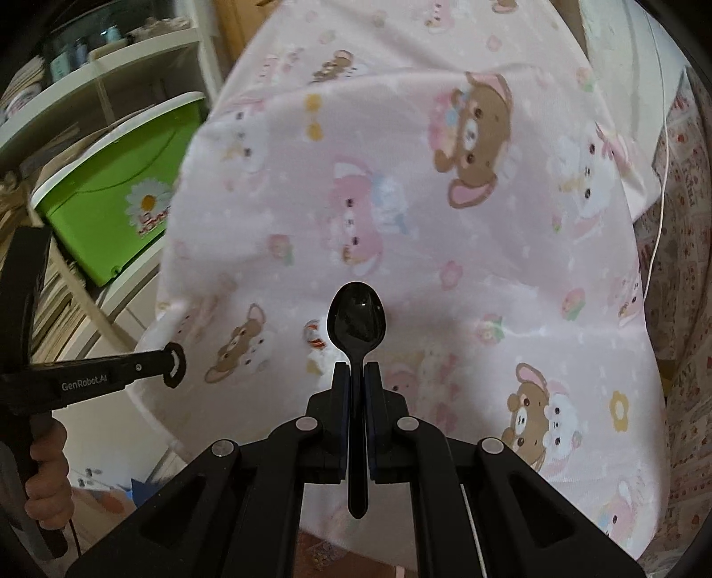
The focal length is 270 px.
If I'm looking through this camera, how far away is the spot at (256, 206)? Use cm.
Around 21.7 cm.
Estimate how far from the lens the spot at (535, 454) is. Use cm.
13.3 cm or so.
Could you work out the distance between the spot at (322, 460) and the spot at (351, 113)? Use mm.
Somewhere around 184 mm.
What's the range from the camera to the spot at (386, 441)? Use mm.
Somewhere near 70 mm.
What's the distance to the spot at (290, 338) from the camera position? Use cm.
About 24.9 cm from the camera.
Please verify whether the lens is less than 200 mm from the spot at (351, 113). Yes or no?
Yes
